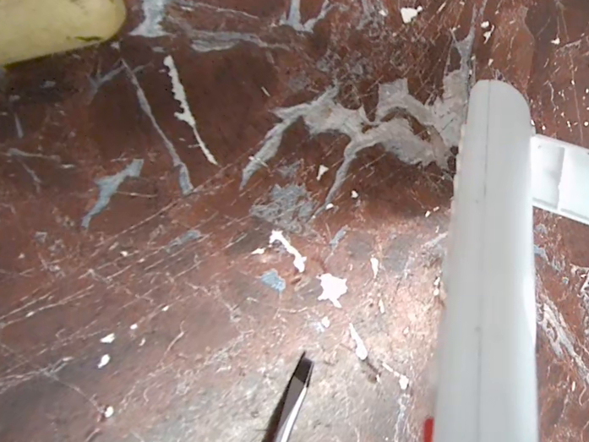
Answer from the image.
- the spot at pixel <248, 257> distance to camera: 19.9 cm
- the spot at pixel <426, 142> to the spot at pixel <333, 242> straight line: 4.8 cm
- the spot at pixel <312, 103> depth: 19.6 cm
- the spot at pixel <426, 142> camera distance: 20.7 cm
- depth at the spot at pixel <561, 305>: 23.4 cm
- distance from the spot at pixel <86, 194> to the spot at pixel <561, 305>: 18.2 cm
